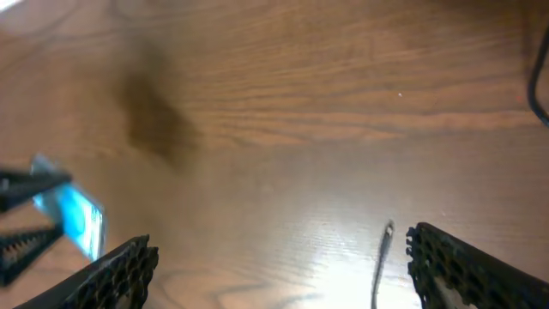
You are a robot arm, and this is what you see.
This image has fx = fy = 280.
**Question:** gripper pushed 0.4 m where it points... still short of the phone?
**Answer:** No

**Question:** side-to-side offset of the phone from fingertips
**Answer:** 0.236 m to the left

